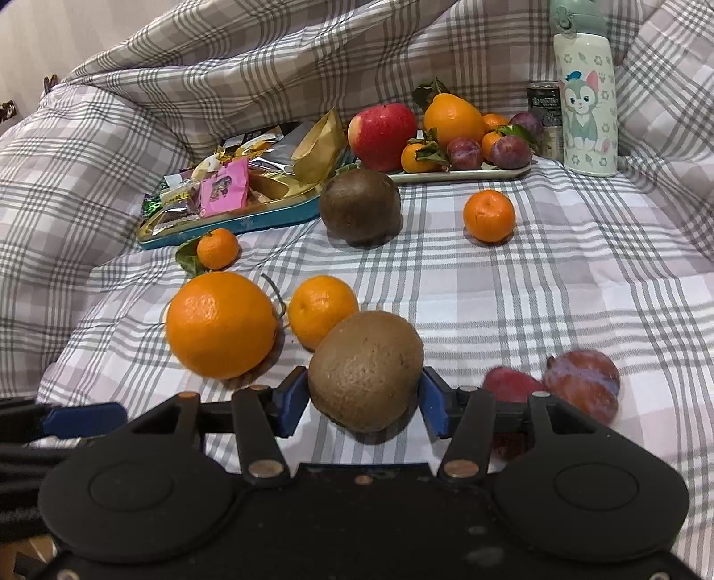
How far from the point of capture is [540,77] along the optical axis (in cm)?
30.2

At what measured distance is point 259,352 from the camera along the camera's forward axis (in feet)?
0.650

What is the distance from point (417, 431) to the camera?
0.158m

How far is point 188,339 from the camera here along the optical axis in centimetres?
17.4

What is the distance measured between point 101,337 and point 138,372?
11.4 centimetres

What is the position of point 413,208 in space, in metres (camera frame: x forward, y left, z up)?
(0.296, -0.043, 0.078)

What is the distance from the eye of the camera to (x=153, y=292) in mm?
315

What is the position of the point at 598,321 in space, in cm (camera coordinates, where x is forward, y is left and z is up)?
(16.7, -14.2, -1.7)

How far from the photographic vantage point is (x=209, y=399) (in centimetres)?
20.2

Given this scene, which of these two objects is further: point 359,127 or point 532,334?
point 359,127

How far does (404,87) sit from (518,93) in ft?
0.478

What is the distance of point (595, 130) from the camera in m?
0.243

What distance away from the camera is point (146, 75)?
0.339m

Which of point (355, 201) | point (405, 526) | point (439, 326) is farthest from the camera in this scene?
point (355, 201)

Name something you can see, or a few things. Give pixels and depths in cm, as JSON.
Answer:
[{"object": "white fruit tray", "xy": [464, 174], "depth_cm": 30.1}, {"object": "brown kiwi-like fruit", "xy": [366, 370], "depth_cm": 12.0}]

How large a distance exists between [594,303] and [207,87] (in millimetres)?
502

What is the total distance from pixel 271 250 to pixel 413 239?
135 millimetres

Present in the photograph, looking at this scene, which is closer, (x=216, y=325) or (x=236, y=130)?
(x=216, y=325)
